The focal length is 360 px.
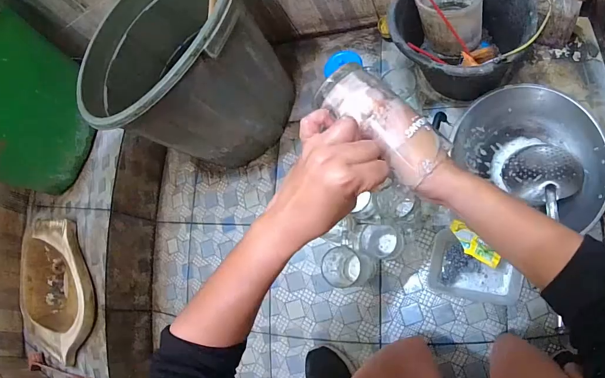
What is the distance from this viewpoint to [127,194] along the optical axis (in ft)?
2.977

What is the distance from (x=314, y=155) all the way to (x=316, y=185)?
0.079 feet

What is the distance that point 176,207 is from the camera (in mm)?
964

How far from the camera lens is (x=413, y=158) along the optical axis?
30.1 cm

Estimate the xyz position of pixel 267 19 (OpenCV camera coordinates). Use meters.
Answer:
(-0.102, -0.411, 0.827)

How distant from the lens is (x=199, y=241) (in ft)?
2.990

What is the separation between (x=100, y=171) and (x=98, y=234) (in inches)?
6.70

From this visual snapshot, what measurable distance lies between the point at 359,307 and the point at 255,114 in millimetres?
452

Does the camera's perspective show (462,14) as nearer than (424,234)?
Yes

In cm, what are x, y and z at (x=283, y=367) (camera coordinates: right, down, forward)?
(-5.9, 39.8, 74.5)

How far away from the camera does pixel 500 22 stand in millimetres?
631

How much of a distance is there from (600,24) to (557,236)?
28.83 inches

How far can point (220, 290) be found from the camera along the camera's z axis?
12.53 inches

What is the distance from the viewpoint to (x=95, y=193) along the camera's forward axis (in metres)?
0.888

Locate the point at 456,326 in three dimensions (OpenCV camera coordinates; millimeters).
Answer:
(284, 274, 618)

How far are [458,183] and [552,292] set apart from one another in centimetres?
14.6

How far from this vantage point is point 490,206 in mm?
278

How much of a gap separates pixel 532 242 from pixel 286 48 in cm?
82.6

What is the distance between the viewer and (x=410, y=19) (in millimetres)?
654
